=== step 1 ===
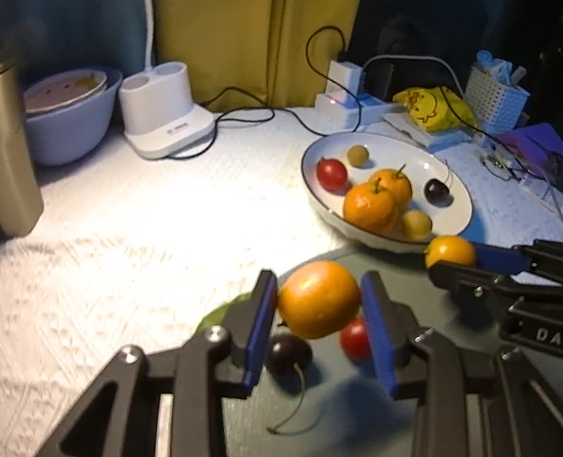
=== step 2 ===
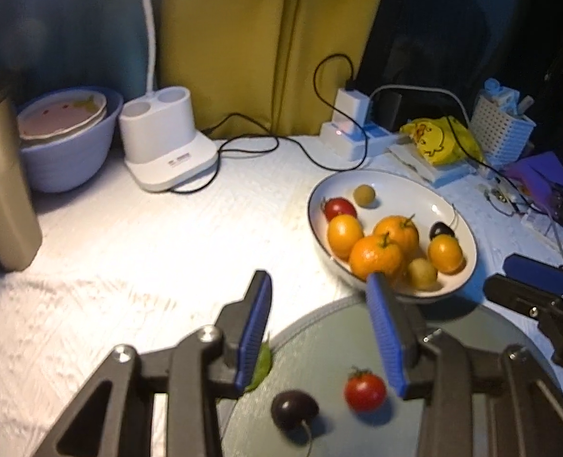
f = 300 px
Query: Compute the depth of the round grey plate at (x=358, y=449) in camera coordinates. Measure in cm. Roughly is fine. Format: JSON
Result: {"estimate_cm": 14}
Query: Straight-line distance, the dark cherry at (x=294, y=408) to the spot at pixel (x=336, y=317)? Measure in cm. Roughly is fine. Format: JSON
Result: {"estimate_cm": 9}
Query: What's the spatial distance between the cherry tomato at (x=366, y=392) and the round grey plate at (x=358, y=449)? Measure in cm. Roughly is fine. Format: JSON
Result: {"estimate_cm": 4}
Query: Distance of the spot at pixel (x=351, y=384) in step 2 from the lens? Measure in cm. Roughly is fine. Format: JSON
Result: {"estimate_cm": 16}
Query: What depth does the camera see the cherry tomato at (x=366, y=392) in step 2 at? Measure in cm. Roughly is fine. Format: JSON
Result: {"estimate_cm": 15}
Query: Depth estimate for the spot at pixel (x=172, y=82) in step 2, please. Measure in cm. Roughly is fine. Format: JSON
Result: {"estimate_cm": 31}
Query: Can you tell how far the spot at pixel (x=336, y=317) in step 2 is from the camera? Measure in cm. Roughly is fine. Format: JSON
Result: {"estimate_cm": 22}
